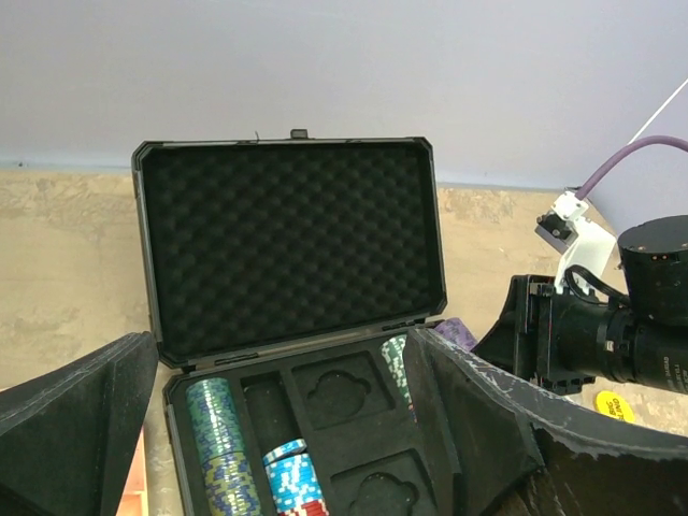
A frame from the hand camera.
Does the TCP fall short of the lid at (290, 233) after 60cm along its heading? (Y/N)

N.

